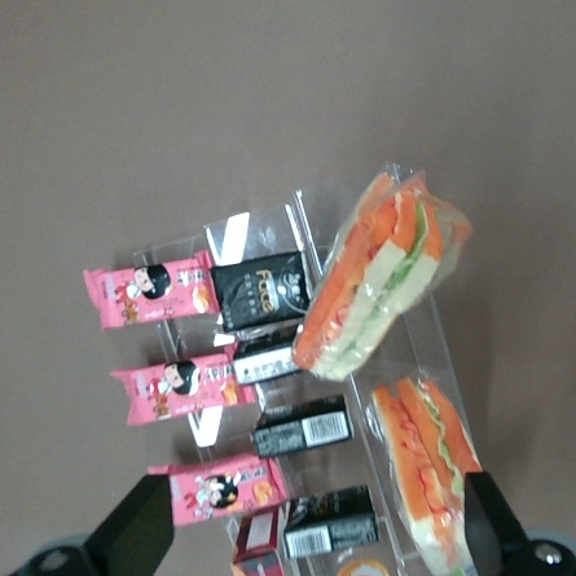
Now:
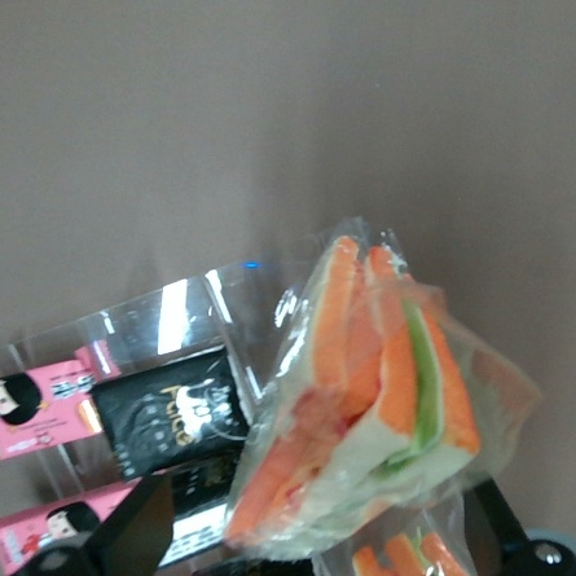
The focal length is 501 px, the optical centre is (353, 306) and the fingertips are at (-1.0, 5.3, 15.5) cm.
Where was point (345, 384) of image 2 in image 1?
[374, 223]
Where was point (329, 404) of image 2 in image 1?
[365, 235]
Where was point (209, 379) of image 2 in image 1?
[287, 268]
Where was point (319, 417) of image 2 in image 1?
[360, 248]
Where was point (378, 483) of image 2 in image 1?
[389, 293]
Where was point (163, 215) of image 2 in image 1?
[258, 167]
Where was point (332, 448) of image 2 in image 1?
[365, 268]
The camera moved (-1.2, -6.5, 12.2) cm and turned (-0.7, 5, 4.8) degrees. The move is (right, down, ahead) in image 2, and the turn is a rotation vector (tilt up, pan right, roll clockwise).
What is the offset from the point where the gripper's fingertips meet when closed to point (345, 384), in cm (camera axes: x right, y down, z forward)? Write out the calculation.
Match in image 1: (374, 223)
Lens distortion: small
Corrected for the turn = (374, 223) rotated by (0.7, -5, -4.8) degrees = (323, 217)
Shift in y = 217 − 384 = -167 px
Pixels from centre = 217 − 306 = -89 px
Depth = (focal length × move down − pixels from centre × move ahead) / shift = (501 × (-6.5) − (-89) × 12.2) / (-167) = (-3256.5 − (-1085.8)) / (-167) = -2170.7 / (-167) = 13.0 cm
Right of the camera = (x − centre x) × depth / focal length = (345 − 353) × 13.0 / 501 = -0.2 cm
Down from the camera = (y − centre y) × depth / focal length = (384 − 306) × 13.0 / 501 = 2.0 cm
Offset = (right, down, depth) − fingertips = (-0.2, 2.0, 13.0) − (-1.0, 5.3, 15.5) = (0.8, -3.3, -2.5) cm
If I closed now, would that point be between the fingertips? no
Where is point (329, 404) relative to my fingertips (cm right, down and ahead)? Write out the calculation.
Match in image 1: (365, 235)
Lens distortion: small
Corrected for the turn = (365, 235) rotated by (0.7, -5, -4.8) degrees = (315, 230)
Shift in y = 230 − 404 = -174 px
Pixels from centre = 230 − 306 = -76 px
Depth = (focal length × move down − pixels from centre × move ahead) / shift = (501 × (-6.5) − (-76) × 12.2) / (-174) = (-3256.5 − (-927.2)) / (-174) = -2329.3 / (-174) = 13.4 cm
Right of the camera = (x − centre x) × depth / focal length = (329 − 353) × 13.4 / 501 = -0.6 cm
Down from the camera = (y − centre y) × depth / focal length = (404 − 306) × 13.4 / 501 = 2.6 cm
Offset = (right, down, depth) − fingertips = (-0.6, 2.6, 13.4) − (-1.0, 5.3, 15.5) = (0.4, -2.7, -2.1) cm
If I closed now, would that point be between the fingertips? no
